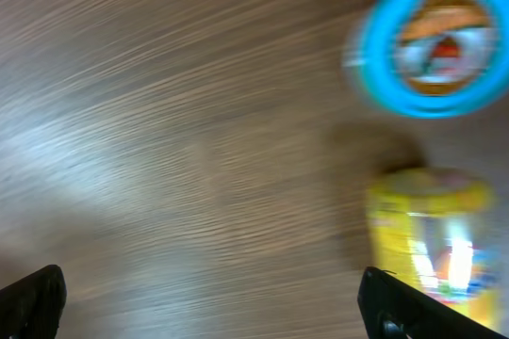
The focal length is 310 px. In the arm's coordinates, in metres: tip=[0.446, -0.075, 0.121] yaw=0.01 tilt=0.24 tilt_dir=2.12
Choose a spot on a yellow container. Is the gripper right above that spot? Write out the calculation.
Yellow container: pixel (429, 203)
Spot straight below the gripper: (235, 177)
Error right in the image ≈ 0.103 m
Error up in the image ≈ 0.003 m
Image right, in the arm's axes = (cos(yaw), sin(yaw)) = (cos(0.01), sin(0.01)) = (1.000, 0.010)
Image up, in the arm's axes = (-sin(yaw), cos(yaw)) = (-0.010, 1.000)
Move = error right × image right + error up × image up = 0.103 × (1.000, 0.010) + 0.003 × (-0.010, 1.000) = (0.103, 0.004) m
New position = tip + move = (0.446, -0.075) + (0.103, 0.004) = (0.549, -0.071) m
Distance to move = √(0.103² + 0.004²) = 0.103 m
Lined up (within 0.02 m)? 0.103 ≥ 0.02, so no
